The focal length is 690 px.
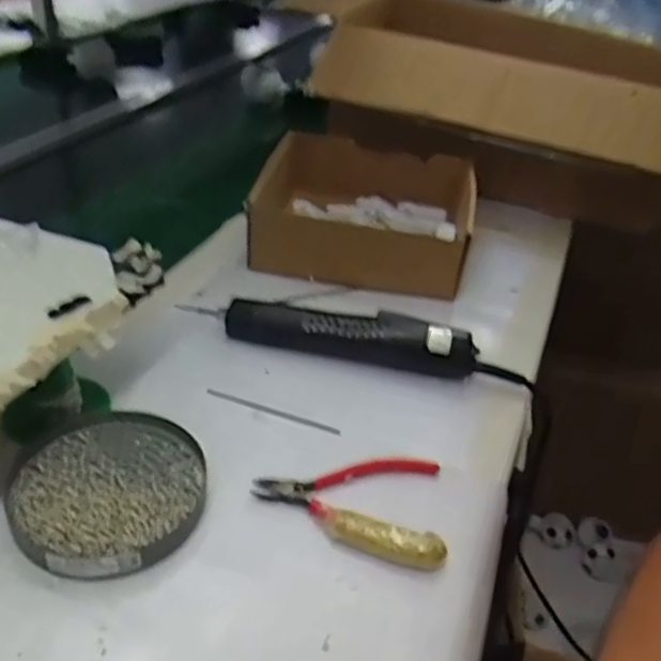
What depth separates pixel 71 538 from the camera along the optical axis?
1.244 ft

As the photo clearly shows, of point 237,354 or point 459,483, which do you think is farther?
point 237,354

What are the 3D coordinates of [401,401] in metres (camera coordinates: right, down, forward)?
(0.055, 0.055, 0.532)

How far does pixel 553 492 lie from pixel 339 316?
3.672 ft

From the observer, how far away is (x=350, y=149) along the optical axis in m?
0.767

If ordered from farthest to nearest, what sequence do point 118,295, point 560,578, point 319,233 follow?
point 560,578 > point 319,233 > point 118,295

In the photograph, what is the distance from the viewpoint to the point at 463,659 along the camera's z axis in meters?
0.353

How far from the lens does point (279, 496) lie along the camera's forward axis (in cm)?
42.9

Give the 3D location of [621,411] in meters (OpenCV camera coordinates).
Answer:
(0.566, 0.157, 1.339)

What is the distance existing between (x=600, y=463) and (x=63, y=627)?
130.6cm

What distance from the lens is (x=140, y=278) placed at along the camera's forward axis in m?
0.455

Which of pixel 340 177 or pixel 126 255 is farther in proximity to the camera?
pixel 340 177

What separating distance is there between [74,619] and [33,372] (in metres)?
0.133

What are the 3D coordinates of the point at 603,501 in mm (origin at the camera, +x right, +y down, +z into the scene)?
(601, 375, 1515)

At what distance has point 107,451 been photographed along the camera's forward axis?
1.433ft

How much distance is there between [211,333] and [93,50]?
748 mm

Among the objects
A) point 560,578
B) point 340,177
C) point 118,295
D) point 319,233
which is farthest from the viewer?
point 560,578

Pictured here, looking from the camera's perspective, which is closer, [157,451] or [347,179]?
[157,451]

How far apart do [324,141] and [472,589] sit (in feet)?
1.728

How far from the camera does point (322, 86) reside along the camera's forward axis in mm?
982

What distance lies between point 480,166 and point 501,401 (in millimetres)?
327

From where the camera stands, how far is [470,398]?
1.767ft

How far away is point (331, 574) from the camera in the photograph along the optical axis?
39.8cm
